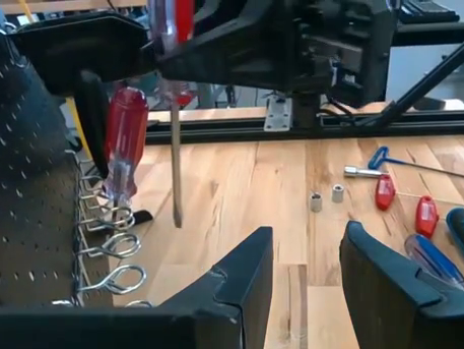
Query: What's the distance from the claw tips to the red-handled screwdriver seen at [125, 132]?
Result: 20.4 centimetres
